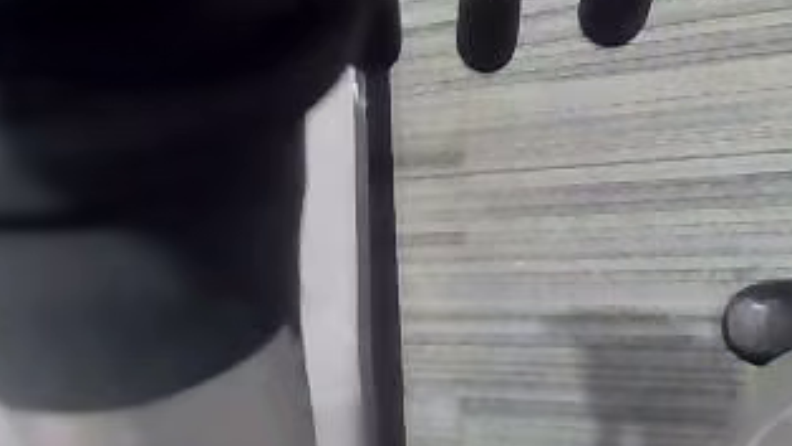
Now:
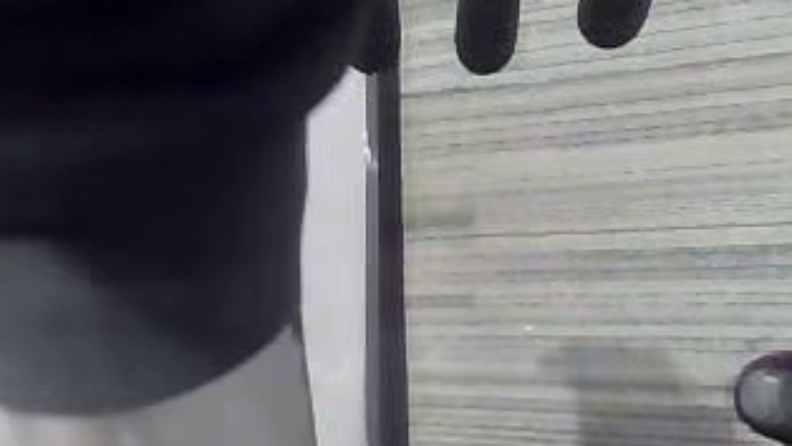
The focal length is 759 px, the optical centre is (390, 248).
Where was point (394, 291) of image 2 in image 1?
[386, 229]
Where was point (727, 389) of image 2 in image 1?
[715, 319]
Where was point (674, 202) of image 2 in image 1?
[664, 134]
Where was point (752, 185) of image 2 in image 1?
[743, 114]
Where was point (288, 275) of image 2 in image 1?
on the gripper
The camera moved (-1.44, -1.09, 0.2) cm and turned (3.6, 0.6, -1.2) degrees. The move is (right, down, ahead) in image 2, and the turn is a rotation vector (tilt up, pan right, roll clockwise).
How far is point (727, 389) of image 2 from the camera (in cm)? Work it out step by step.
Match in image 1: (715, 319)
Lens distortion: small
With the camera's turn undone = (715, 319) rotated by (-3.6, -0.6, 1.2) degrees = (706, 374)
Parallax in x = 706 - 727 = -21 px
Pixels from centre = 706 - 390 = 316 px
Depth = (focal length · move right - pixels from centre · move ahead) / parallax = (759 · (-1.44) - 316 · 0.2) / (-21) = (-1092.96 - 63.2) / (-21) = -1156.16 / (-21) = 55.1 cm
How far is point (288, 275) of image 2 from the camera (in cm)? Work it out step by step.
Match in image 1: it moves with the camera, so can't triangulate
Depth by eye ≈ 6.3 cm
